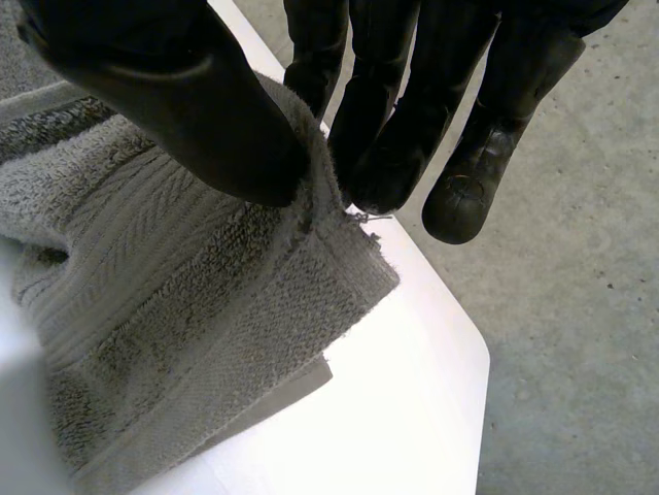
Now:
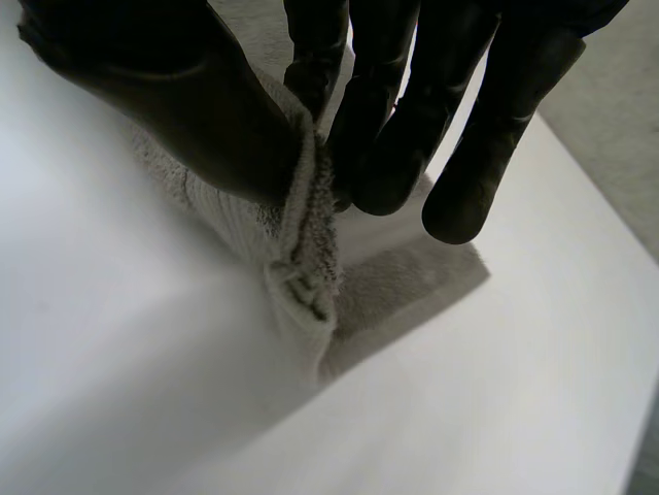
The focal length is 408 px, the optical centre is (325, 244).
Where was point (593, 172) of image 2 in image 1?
[416, 236]
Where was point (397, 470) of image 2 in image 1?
out of view
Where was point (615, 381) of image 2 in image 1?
[449, 444]
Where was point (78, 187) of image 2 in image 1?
out of view
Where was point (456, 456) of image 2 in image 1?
out of view
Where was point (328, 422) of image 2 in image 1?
out of view
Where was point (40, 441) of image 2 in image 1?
out of view
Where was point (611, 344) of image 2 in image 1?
[443, 406]
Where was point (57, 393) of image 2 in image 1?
out of view
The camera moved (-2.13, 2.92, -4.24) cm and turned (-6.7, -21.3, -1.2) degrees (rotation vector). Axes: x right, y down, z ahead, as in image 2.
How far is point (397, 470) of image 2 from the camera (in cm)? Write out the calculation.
Match in image 1: out of view, so can't triangulate
Depth by eye ≈ 26.0 cm
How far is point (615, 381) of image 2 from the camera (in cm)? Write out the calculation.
Match in image 1: (449, 444)
Lens distortion: small
With the camera's turn undone = (449, 444) rotated by (6.7, 21.3, 1.2) degrees = (627, 426)
Parallax in y = 426 − 381 = 45 px
Pixels from centre = 426 − 244 = 182 px
Depth = (focal length × move down − pixels from centre × move ahead) ÷ parallax = (408 × 2.92 − 182 × (-4.24)) ÷ 45 = (1191.36 − (-771.68)) ÷ 45 = 1963.04 ÷ 45 = 43.6 cm
